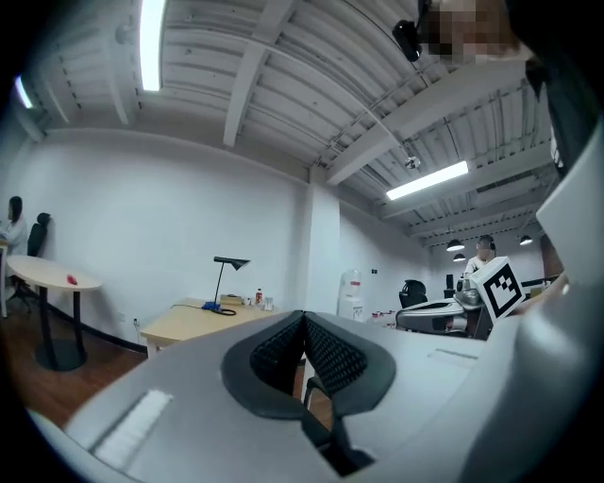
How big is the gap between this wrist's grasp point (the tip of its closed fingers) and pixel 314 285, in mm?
1740

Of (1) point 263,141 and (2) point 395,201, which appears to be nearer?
(1) point 263,141

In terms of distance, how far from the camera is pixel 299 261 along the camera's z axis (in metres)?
1.963

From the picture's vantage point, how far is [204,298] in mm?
1307

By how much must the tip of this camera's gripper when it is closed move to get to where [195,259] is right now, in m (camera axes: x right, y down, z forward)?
(-1.172, 0.170, 1.231)

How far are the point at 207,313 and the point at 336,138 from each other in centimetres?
252.4

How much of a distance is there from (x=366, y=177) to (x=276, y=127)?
5.994ft

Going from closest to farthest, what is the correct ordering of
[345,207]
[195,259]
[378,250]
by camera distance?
[195,259]
[345,207]
[378,250]

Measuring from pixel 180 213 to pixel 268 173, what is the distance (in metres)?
1.314

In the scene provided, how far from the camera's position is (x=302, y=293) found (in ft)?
5.693

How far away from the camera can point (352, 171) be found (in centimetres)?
194.9

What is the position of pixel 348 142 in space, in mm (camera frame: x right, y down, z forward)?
(707, -1458, 1829)

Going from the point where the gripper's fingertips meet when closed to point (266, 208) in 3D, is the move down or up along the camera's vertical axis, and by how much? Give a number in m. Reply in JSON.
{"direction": "up", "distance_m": 0.475}

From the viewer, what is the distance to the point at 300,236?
208.1 cm

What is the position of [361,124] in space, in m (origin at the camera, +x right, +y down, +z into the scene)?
(0.805, -1.549, 1.496)

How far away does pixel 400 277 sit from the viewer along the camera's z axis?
341.5 cm

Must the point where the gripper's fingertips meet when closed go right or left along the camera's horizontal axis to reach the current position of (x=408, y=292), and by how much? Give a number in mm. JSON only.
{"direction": "right", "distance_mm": 1168}

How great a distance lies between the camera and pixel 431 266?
514.8 cm

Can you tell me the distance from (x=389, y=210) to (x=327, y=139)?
2.302 m

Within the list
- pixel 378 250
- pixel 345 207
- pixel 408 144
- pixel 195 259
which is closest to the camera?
pixel 195 259

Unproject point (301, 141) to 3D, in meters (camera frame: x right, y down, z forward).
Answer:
(-0.001, -1.483, 1.872)

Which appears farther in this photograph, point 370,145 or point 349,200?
point 349,200

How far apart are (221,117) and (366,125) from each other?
79.04 inches

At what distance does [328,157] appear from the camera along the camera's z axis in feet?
6.972

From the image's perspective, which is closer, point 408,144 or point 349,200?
point 408,144

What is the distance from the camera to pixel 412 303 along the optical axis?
1205 mm

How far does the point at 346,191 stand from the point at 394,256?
2263 mm
